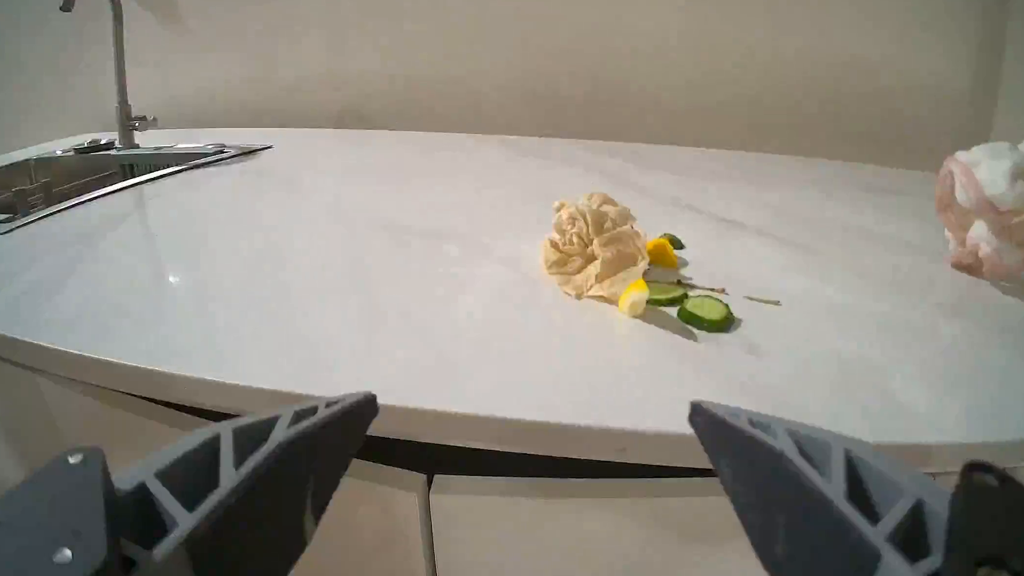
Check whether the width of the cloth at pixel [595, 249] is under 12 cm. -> Yes.
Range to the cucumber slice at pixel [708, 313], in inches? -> 8.9 in.
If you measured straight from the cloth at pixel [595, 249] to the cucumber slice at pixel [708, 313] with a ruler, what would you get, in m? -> 0.070 m.
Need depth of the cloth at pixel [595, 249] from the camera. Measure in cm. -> 26.4 cm.
